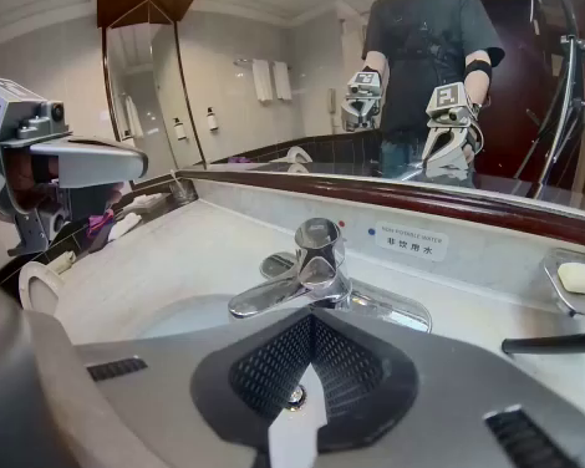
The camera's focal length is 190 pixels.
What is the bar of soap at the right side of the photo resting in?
A soap dish
Which one is more in the foreground, the spot at (219, 214) or the spot at (193, 77)?
the spot at (219, 214)
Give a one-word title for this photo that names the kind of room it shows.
Bathroom
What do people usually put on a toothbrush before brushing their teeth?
Toothpaste
Estimate, in the real 3D scene, the distance from the spot at (258, 232) to the faucet located at (306, 269).
28.1 cm
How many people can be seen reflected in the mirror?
One person
How far away does the faucet located at (306, 269) sit from the point where this was shot?
18.8 cm
In three-dimensional space, how far apart are the spot at (237, 178) and the spot at (212, 202)?
28.4 cm
